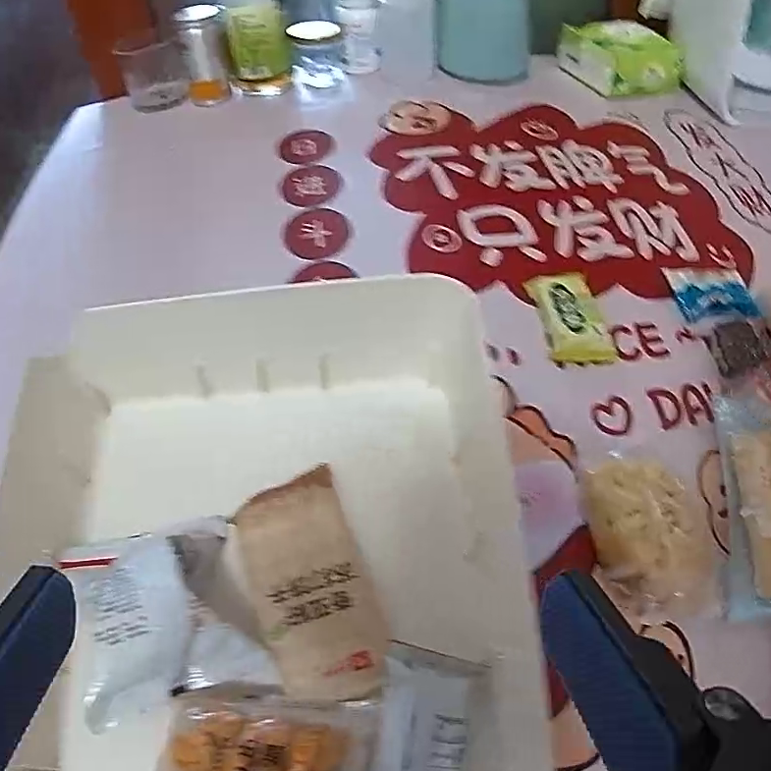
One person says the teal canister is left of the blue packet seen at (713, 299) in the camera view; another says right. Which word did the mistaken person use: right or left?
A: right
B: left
A
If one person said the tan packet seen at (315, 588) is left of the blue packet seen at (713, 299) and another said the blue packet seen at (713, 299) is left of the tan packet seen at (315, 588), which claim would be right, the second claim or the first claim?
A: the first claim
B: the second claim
A
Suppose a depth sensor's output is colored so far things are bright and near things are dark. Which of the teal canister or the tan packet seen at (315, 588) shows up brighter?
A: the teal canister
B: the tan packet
A
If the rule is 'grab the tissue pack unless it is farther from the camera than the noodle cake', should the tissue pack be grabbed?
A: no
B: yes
A
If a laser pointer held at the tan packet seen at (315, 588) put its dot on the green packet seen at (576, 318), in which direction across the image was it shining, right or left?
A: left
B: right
B
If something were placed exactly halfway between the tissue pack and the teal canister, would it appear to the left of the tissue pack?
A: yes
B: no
A
